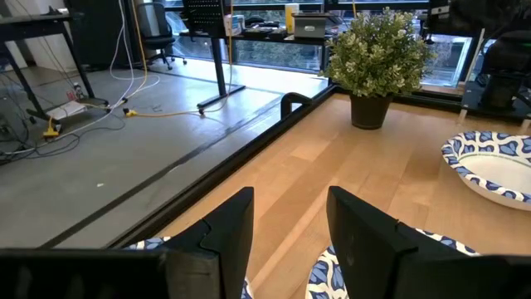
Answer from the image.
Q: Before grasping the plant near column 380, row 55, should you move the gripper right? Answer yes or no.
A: yes
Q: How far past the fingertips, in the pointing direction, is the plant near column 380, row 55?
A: Around 39.3 centimeters forward.
